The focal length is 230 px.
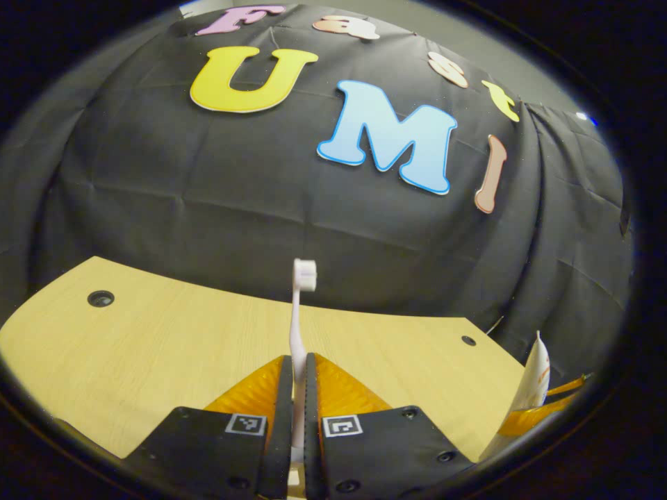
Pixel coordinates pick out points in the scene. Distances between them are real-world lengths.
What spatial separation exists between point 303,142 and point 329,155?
0.254ft

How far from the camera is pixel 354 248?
63.0cm

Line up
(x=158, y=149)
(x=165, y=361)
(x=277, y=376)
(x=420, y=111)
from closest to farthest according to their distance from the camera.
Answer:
(x=277, y=376), (x=165, y=361), (x=158, y=149), (x=420, y=111)

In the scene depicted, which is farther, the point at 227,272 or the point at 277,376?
the point at 227,272

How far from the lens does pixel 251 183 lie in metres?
0.503

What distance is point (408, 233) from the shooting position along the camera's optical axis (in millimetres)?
667

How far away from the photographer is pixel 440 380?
1.124 feet

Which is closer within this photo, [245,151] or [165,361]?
[165,361]

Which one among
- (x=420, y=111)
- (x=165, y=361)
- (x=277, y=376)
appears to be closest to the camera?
(x=277, y=376)

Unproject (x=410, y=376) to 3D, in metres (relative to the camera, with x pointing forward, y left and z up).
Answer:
(0.346, -0.161, -0.271)

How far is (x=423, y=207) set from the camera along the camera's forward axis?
25.60 inches

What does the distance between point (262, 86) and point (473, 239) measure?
2.808 feet

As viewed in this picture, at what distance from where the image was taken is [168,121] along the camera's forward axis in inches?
14.50

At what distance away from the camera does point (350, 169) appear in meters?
0.559

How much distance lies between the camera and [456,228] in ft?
2.220

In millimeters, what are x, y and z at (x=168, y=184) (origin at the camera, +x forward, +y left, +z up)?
(433, 415, 199)

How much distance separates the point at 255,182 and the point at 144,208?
12.75 inches

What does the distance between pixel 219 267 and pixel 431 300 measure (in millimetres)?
706

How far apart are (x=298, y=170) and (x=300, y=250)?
0.239 m

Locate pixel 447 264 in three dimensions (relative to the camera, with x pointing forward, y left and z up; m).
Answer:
(0.702, -0.397, -0.053)

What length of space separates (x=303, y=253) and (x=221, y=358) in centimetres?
38.2

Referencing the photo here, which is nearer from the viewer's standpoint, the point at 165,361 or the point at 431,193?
the point at 165,361

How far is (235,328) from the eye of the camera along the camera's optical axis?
0.349 m
